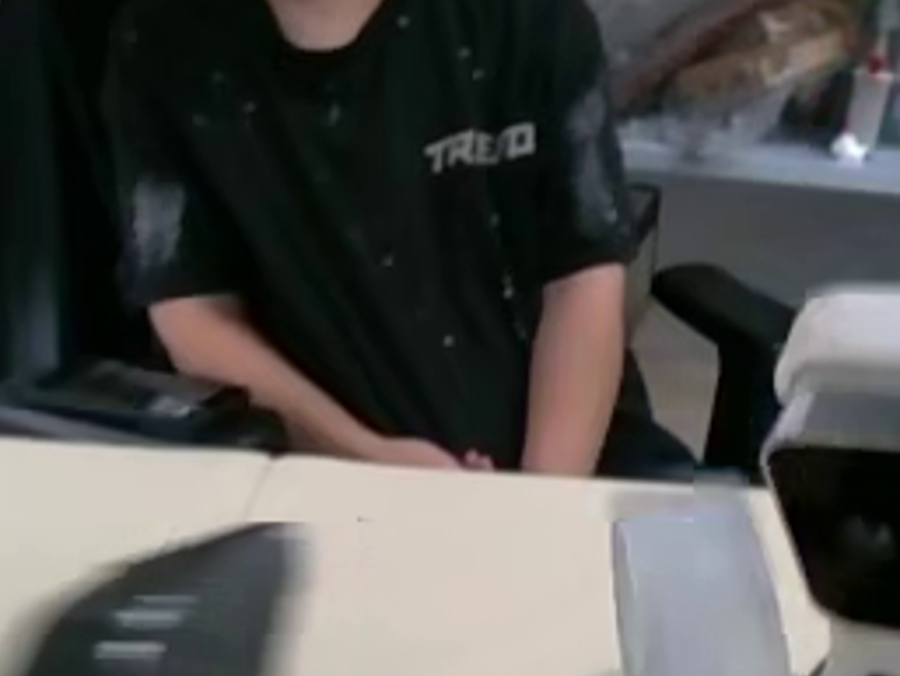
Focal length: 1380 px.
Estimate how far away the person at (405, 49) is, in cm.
107.6
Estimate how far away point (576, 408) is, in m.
1.098
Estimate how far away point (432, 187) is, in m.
1.059
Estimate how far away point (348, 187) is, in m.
1.049
